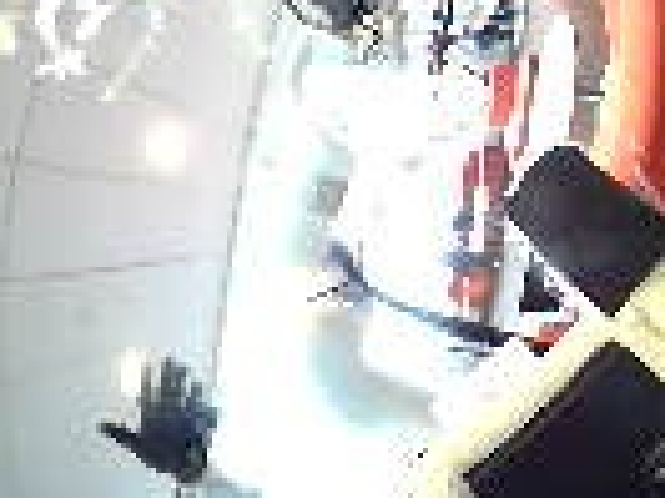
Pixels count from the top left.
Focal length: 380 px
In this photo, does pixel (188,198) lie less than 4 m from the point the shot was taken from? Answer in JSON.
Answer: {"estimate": true}
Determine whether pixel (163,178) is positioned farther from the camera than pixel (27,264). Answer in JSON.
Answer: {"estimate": true}
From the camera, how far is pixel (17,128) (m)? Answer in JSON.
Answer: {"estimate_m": 1.41}
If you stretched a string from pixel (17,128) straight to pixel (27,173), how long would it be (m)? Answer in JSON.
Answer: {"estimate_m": 0.23}
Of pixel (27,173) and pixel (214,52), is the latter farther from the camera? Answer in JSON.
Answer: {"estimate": true}
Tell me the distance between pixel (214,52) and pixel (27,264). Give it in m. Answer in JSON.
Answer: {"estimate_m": 1.98}
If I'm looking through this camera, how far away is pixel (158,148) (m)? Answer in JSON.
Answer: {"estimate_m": 2.35}
